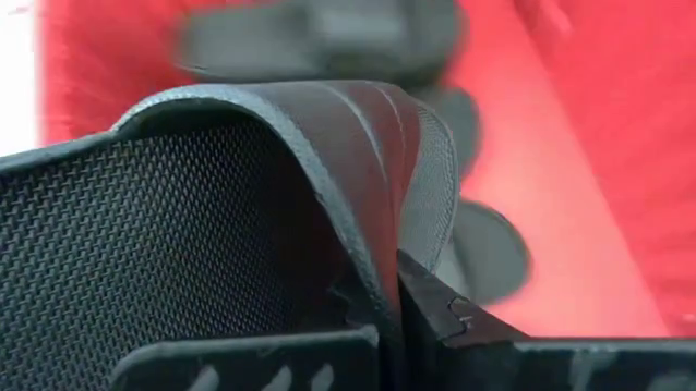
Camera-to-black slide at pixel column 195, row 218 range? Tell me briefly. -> Roughly 9.6 centimeters from the viewpoint.
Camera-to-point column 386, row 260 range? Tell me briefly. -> Roughly 8.1 centimeters from the viewpoint.
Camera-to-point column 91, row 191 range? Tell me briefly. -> Roughly 8.1 centimeters from the viewpoint.
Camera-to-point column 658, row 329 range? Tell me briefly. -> Roughly 28.5 centimeters from the viewpoint.
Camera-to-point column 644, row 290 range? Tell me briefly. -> Roughly 29.3 centimeters from the viewpoint.
